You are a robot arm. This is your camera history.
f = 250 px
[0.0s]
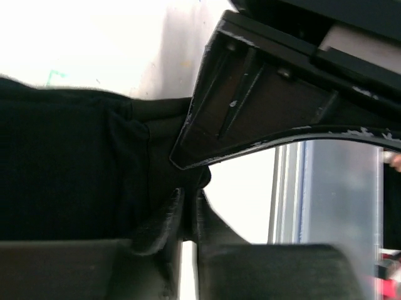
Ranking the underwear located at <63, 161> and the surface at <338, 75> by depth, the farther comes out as the underwear located at <63, 161>.
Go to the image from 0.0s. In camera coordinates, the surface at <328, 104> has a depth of 10 cm.
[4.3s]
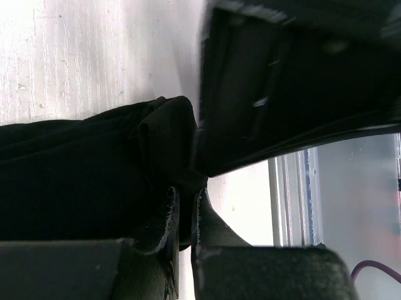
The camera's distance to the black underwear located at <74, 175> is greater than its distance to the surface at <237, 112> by 3 cm.
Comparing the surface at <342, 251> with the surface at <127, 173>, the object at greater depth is the surface at <342, 251>.
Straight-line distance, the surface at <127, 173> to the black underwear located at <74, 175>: 3 cm.
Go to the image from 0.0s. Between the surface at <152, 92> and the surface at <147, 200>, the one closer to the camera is the surface at <147, 200>.
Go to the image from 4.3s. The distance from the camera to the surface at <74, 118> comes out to 12 cm.
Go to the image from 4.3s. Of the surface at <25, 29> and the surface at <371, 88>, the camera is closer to the surface at <371, 88>.
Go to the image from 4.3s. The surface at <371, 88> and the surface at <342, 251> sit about 34 cm from each other.
